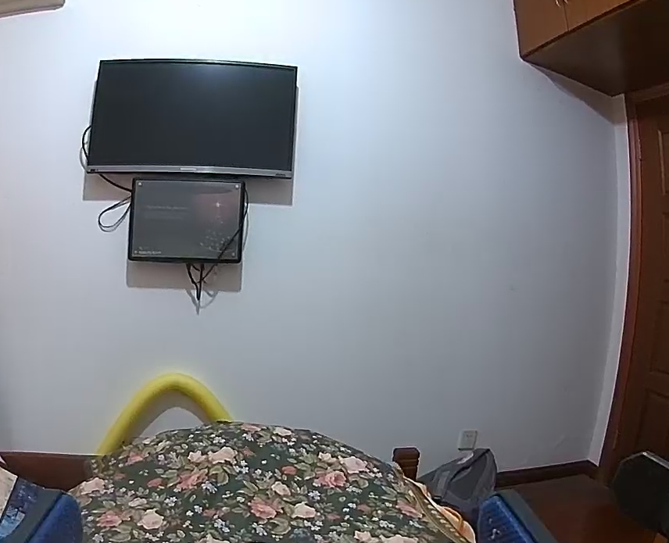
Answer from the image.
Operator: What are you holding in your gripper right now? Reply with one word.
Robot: Nothing
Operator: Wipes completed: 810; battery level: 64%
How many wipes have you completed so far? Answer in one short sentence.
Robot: I have completed 810 wipes.
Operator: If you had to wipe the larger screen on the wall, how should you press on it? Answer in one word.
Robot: Gently
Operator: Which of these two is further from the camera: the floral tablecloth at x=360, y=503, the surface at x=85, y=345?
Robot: The surface at x=85, y=345 is further.
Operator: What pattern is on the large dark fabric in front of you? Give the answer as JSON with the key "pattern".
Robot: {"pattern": "floral"}
